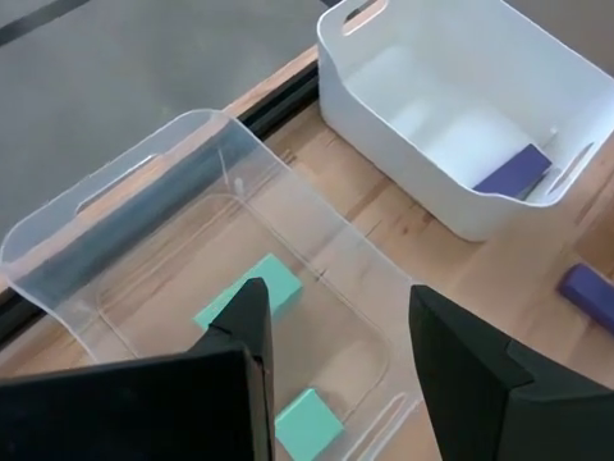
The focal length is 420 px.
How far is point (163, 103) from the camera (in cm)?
131.1
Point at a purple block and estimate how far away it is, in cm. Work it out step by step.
Location: (514, 172)
Opposite edges: (503, 164), (526, 194)
Size in the image = sqrt((526 - 503)^2 + (194 - 164)^2) = 38 px
True size: about 3.0 cm
Distance from the camera = focal length * true size / size in the image = 420 * 3.0 / 38 = 33.2 cm
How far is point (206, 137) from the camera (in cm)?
25.4
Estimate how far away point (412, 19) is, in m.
0.358
